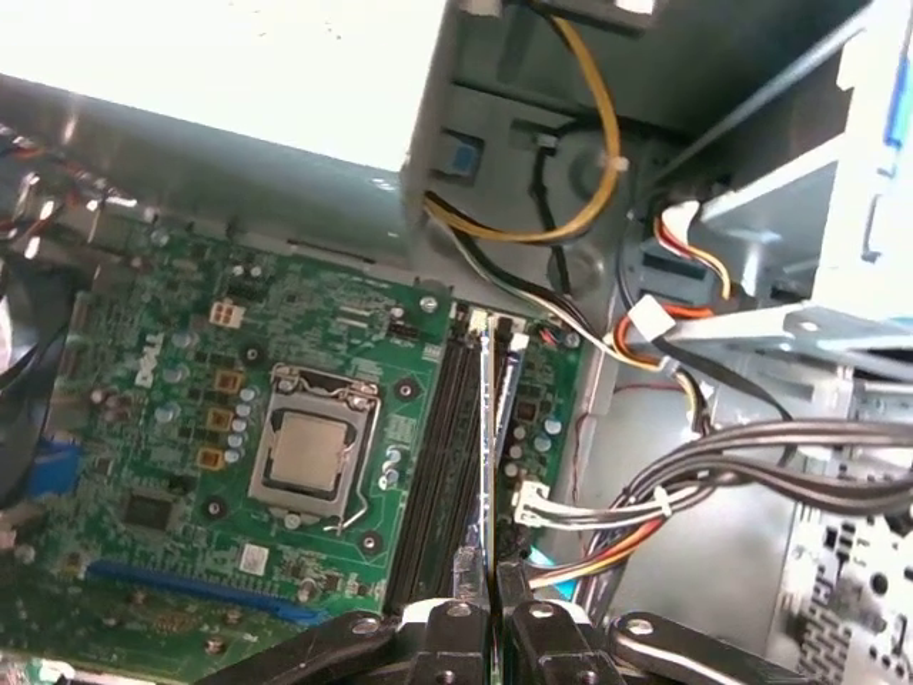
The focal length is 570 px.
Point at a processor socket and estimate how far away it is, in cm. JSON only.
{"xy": [321, 414], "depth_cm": 26.7}
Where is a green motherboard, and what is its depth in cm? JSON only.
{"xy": [191, 550], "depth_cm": 26.6}
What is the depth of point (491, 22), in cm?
23.3
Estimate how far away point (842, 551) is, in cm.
28.1
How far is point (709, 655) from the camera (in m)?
0.089
